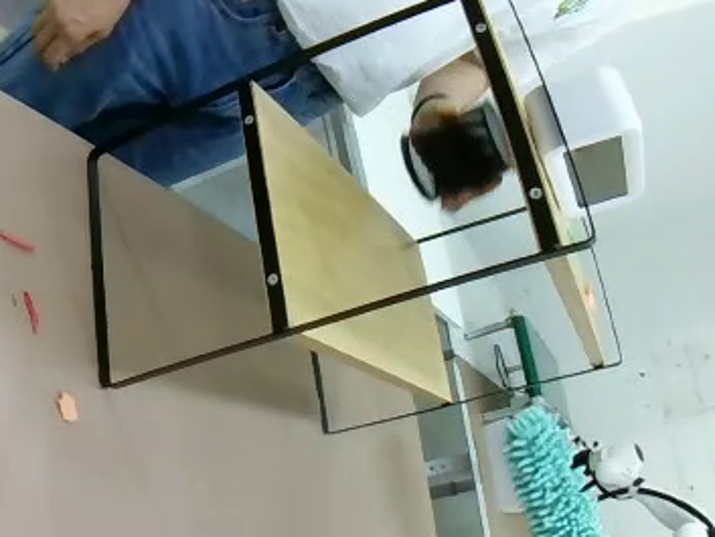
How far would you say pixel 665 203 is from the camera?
361.3cm

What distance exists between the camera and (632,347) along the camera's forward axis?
3.600 m

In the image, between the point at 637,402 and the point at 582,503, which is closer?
the point at 582,503

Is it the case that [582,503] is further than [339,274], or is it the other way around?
[582,503]

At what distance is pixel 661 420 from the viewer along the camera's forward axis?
3.412 metres

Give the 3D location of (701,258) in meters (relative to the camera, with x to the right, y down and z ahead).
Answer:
(1.847, -0.110, 3.655)

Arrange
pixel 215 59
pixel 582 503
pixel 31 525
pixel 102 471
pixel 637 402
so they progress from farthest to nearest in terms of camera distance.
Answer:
pixel 637 402
pixel 582 503
pixel 215 59
pixel 102 471
pixel 31 525

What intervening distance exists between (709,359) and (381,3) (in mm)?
3346

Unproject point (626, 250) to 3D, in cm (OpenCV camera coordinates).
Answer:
(146.1, -13.4, 381.0)

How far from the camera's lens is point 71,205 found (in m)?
0.573

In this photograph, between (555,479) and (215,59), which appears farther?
(555,479)

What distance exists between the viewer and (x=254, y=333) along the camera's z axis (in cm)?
79.6

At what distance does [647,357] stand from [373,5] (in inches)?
129.68

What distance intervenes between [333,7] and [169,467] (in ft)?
1.514

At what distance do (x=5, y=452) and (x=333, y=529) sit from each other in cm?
48.2

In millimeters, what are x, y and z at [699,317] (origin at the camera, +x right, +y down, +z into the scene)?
(1790, 197, 3547)

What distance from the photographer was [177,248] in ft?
2.309

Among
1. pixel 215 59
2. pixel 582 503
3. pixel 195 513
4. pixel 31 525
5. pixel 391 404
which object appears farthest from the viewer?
pixel 391 404

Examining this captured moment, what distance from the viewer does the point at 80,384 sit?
19.98 inches

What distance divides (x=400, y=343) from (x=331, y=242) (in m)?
0.157

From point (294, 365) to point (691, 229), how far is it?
11.343 ft

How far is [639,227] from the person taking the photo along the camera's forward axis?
3834mm

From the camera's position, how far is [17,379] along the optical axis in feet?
1.473
